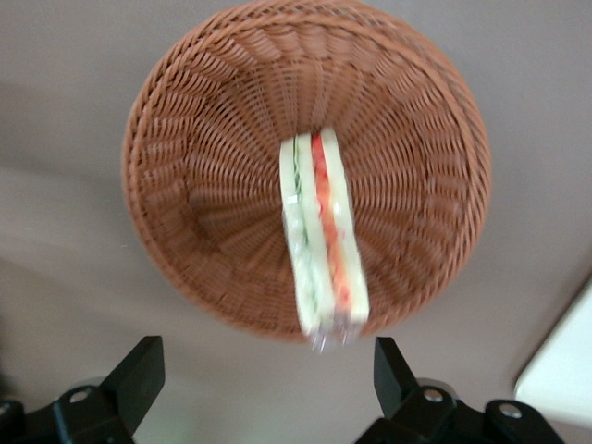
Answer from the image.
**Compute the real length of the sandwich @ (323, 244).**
6.2 inches.

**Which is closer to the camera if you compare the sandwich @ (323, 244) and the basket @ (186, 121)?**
The sandwich.

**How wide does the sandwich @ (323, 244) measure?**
1.9 inches.

